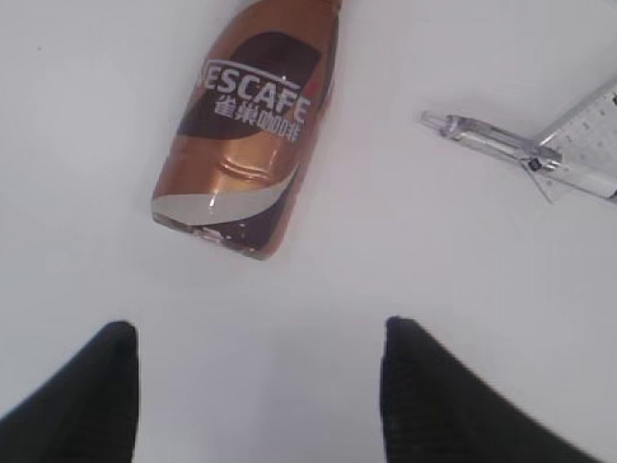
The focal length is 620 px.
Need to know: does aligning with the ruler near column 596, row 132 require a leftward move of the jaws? No.
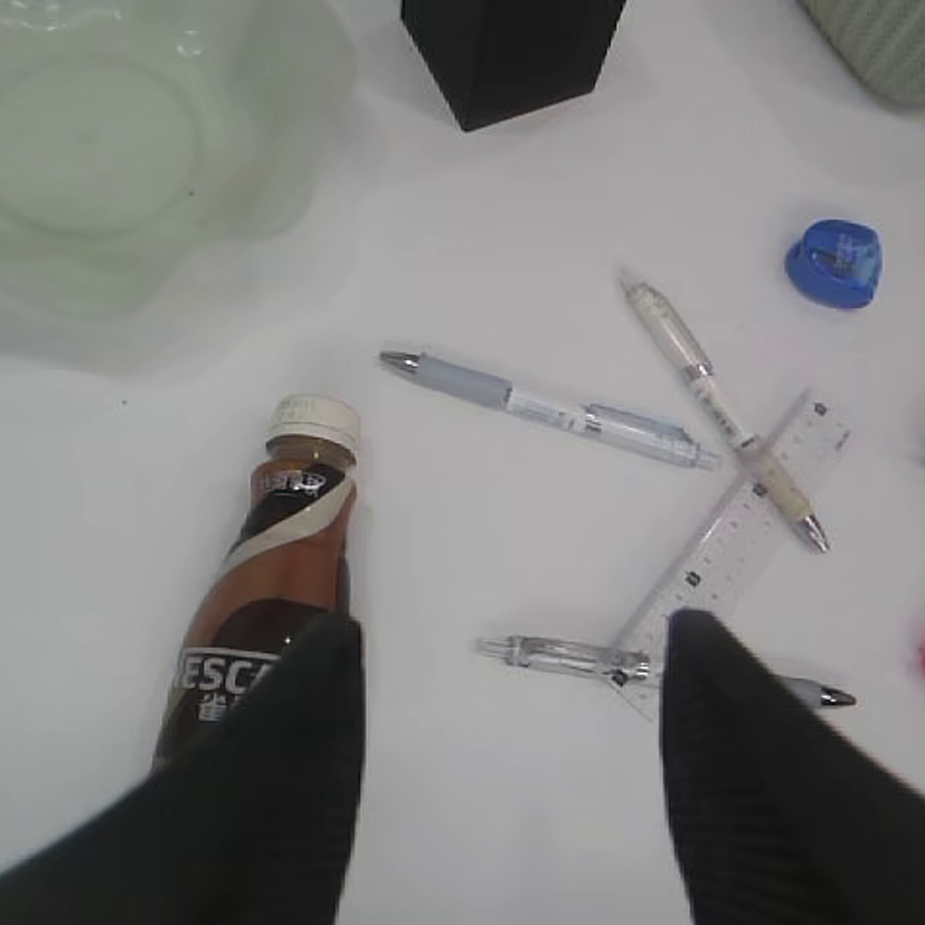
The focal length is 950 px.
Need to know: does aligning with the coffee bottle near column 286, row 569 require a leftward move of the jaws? Yes.
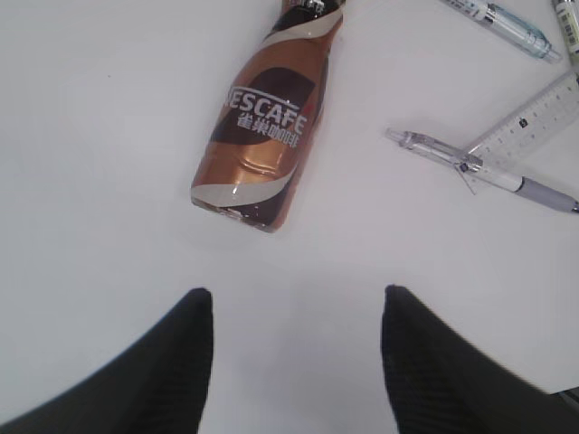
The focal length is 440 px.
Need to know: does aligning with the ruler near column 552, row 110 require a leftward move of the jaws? No.
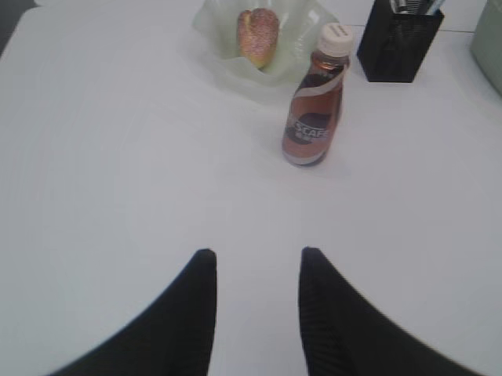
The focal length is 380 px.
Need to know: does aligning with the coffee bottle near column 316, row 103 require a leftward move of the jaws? No.
